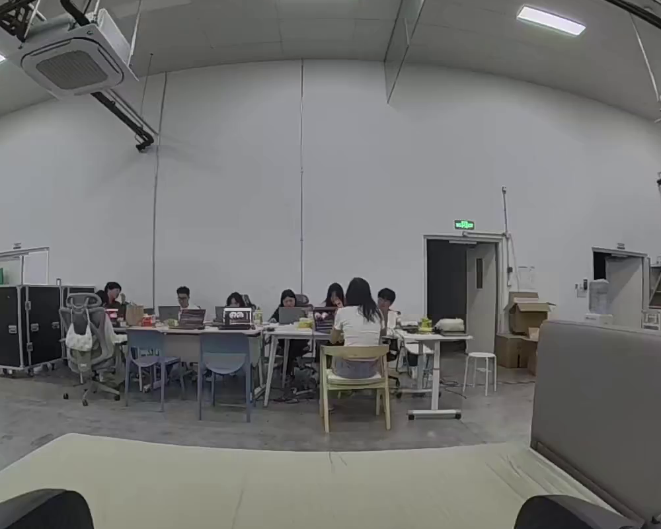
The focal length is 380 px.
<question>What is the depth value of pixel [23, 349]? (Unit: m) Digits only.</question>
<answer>3.85</answer>
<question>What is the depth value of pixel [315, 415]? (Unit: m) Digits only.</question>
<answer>3.28</answer>
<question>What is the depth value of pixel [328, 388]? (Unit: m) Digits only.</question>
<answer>2.93</answer>
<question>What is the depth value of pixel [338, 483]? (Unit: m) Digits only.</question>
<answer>1.05</answer>
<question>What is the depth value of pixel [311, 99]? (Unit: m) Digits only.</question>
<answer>6.44</answer>
